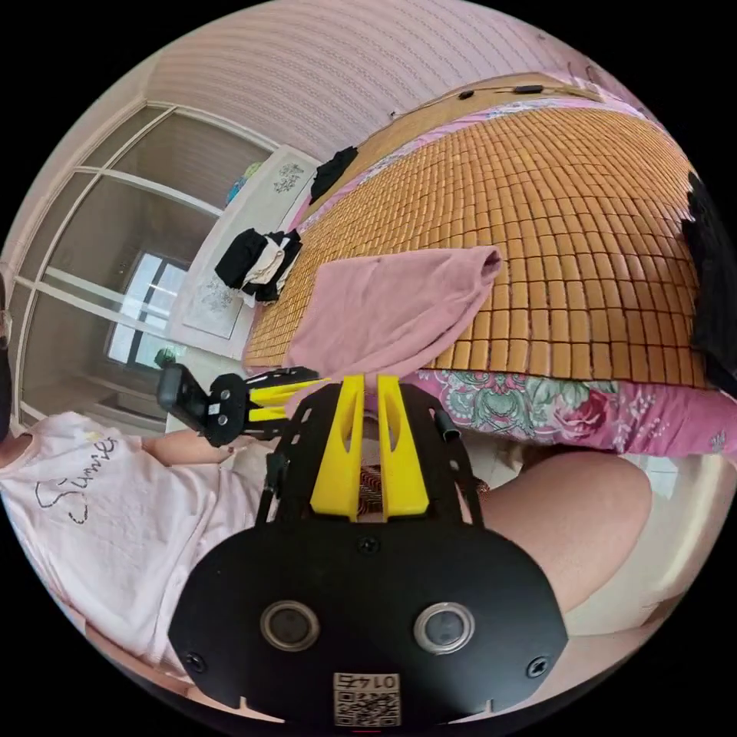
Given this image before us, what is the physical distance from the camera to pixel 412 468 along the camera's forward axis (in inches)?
2.72

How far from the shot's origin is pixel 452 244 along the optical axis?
0.306 meters

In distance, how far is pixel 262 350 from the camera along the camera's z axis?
88.5cm

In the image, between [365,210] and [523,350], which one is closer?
[523,350]

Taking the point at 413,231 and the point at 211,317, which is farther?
the point at 211,317

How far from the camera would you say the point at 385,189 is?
1.786ft

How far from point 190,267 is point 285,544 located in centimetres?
166.9

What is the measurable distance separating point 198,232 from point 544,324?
6.374ft

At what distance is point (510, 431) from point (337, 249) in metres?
0.686

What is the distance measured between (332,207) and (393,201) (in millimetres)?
549

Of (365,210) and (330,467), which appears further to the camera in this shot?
(365,210)

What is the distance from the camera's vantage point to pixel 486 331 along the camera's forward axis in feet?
0.793

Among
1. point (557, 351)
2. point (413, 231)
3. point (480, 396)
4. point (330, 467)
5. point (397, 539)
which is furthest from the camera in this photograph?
point (413, 231)

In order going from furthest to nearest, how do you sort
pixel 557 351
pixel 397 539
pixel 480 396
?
pixel 480 396
pixel 557 351
pixel 397 539

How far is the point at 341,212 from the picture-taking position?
0.736 m

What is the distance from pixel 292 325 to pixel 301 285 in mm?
194

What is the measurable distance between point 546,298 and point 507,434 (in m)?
0.168

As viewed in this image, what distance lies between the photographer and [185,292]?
1008 millimetres

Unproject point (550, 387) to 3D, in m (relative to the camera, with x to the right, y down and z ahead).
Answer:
(0.193, 0.010, 0.179)

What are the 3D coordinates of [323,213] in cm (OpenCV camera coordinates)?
(-23.4, -85.9, 92.9)

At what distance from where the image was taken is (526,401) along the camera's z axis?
19.8 centimetres

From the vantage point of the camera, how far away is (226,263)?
0.791 meters

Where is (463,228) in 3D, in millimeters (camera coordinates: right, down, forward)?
(164, -256, 297)
